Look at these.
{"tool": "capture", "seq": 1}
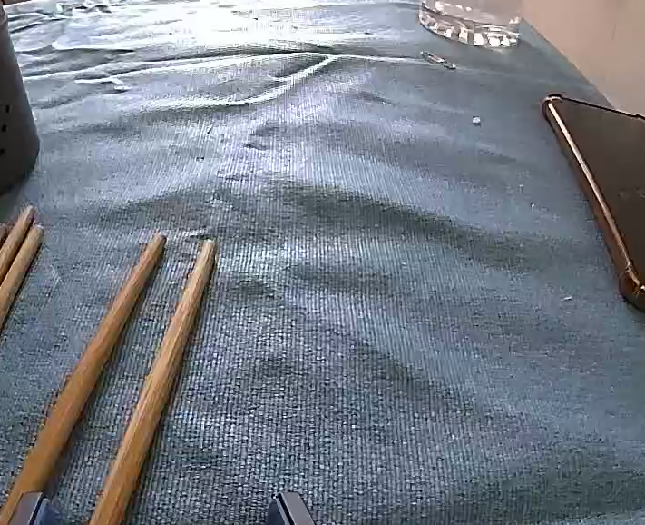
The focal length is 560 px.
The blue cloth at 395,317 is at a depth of 17 cm.
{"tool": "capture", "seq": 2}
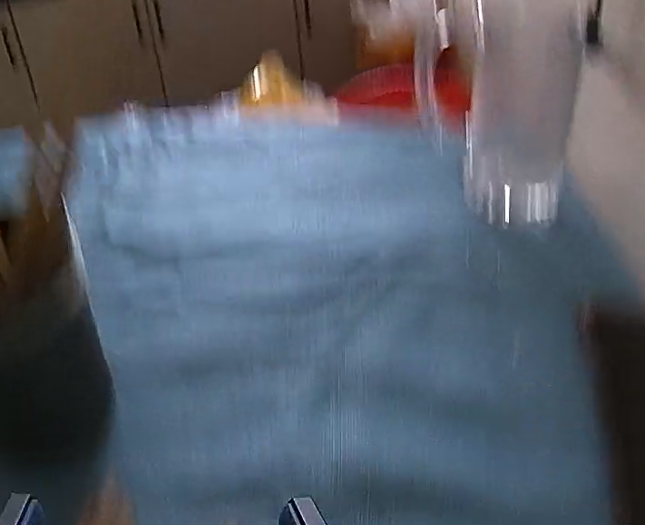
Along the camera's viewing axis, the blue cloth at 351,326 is 30 cm out.
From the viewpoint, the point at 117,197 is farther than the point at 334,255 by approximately 5 cm.
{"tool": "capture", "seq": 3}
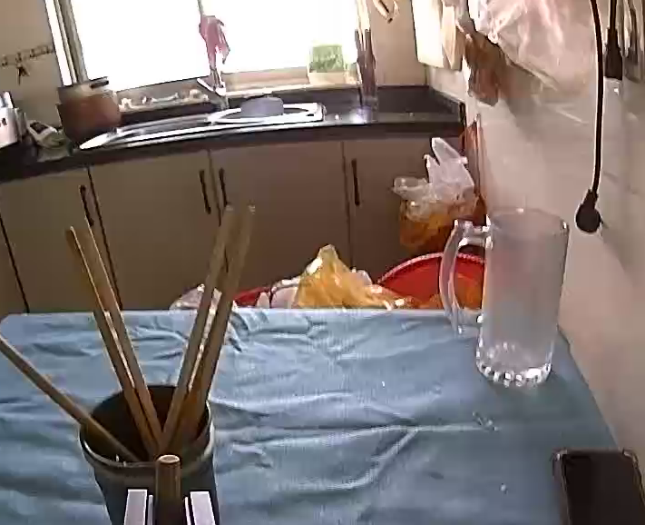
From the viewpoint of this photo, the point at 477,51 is 102 cm away.
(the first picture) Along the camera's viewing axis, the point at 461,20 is 38 cm out.
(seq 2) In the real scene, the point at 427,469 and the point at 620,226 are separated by 46 cm, point to point.
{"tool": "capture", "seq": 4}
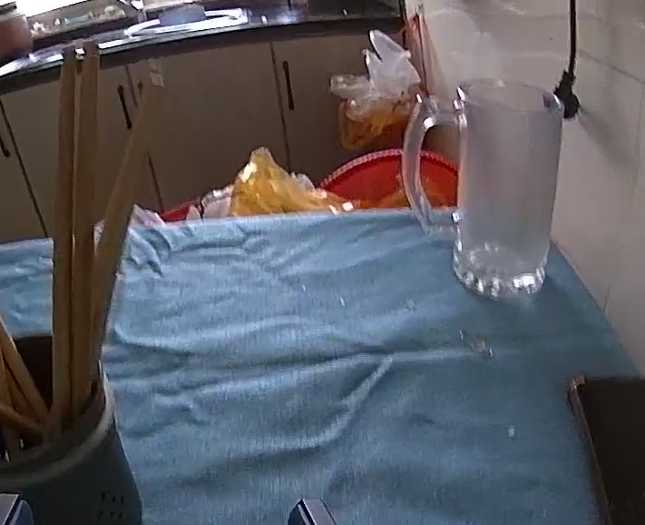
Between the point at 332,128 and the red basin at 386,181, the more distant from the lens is the point at 332,128.
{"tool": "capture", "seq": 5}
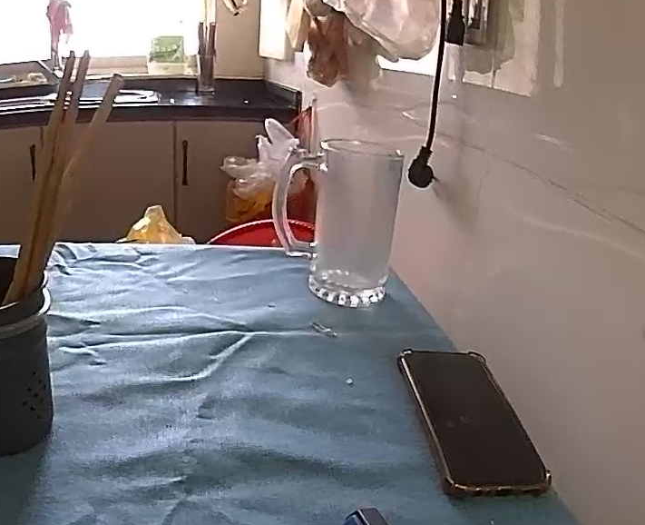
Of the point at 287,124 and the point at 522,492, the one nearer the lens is the point at 522,492.
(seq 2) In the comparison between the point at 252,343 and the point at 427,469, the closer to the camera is the point at 427,469.
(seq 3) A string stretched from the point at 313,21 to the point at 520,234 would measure 173 cm.
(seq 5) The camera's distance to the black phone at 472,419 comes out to 38 cm.
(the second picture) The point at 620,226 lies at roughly 56 cm from the camera.
